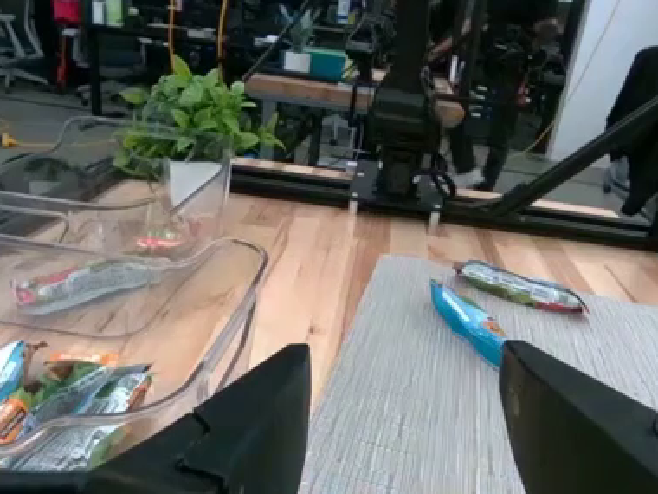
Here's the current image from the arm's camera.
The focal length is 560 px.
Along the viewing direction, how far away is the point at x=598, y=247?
0.732 meters, roughly.
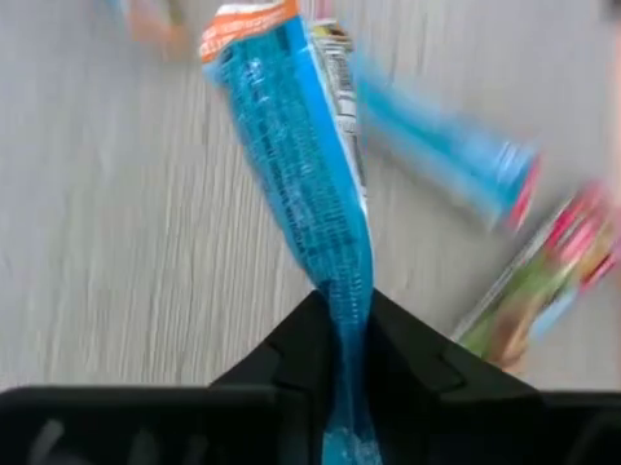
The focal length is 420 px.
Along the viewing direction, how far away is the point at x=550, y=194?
0.221 meters, roughly.
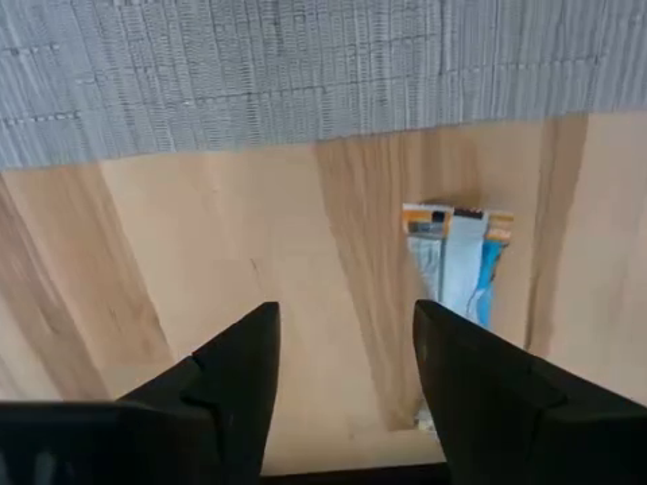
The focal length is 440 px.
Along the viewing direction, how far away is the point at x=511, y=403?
0.064 meters, roughly.
